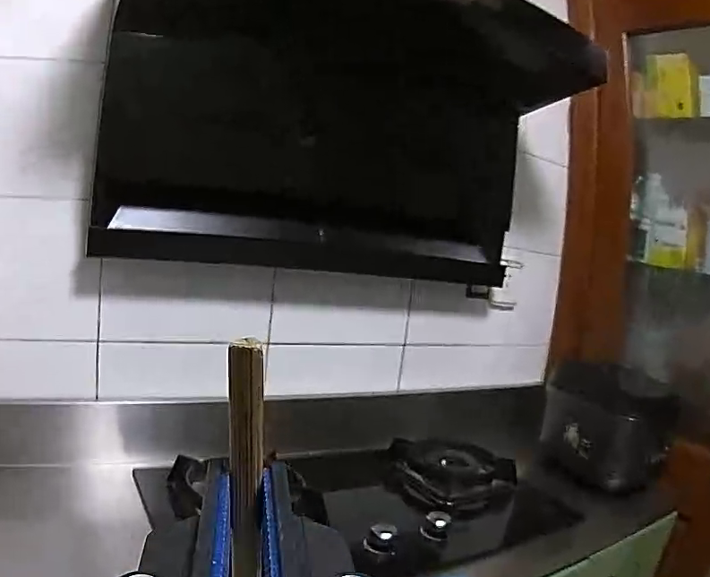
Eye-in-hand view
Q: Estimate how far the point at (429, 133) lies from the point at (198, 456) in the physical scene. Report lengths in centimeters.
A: The vector from the point at (198, 456) to the point at (429, 133) has a length of 79 centimeters.
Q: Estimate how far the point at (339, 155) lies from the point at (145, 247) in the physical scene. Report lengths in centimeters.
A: The vector from the point at (145, 247) to the point at (339, 155) has a length of 39 centimeters.
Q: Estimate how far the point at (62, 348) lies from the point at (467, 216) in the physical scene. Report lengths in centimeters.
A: The vector from the point at (467, 216) to the point at (62, 348) has a length of 86 centimeters.
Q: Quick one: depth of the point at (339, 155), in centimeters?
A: The point at (339, 155) appears at a camera distance of 100 centimeters.
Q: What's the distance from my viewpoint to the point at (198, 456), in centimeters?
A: The depth of the point at (198, 456) is 99 centimeters.
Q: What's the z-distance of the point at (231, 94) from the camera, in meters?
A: The point at (231, 94) lies at roughly 0.88 meters from the camera.
